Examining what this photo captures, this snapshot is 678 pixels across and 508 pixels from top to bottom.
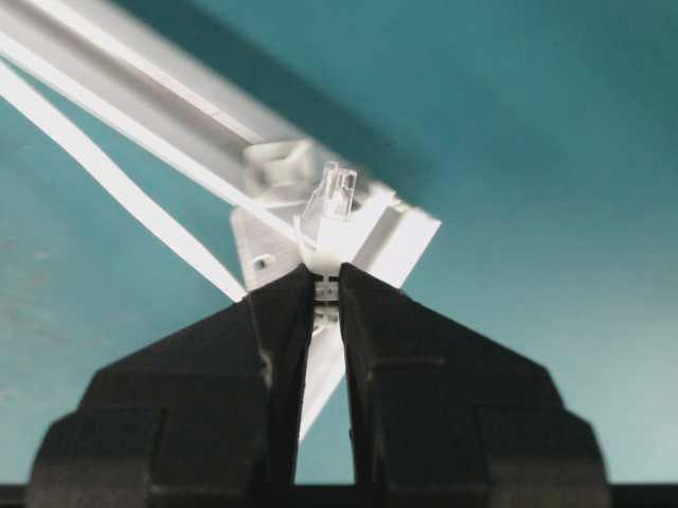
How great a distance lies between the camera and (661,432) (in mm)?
268

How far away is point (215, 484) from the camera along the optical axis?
6.8 cm

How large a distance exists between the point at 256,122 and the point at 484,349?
0.172m

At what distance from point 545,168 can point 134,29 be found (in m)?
0.158

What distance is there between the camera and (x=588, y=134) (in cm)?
26.2

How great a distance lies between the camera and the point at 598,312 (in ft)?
0.868

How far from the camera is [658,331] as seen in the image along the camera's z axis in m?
0.267

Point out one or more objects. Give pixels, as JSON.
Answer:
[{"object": "clear pin", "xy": [336, 193]}]

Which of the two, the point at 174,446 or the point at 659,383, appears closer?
the point at 174,446

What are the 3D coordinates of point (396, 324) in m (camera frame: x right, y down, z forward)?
(0.009, 0.009, 0.105)

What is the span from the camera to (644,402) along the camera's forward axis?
0.267m

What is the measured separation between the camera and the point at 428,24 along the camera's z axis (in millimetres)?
253

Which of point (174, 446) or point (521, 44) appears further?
point (521, 44)

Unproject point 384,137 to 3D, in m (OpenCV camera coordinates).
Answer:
(0.018, -0.047, 0.254)

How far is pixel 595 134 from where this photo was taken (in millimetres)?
262

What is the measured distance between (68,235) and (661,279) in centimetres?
22.2

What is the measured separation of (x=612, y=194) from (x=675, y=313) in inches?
2.10

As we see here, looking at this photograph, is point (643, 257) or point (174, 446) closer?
point (174, 446)
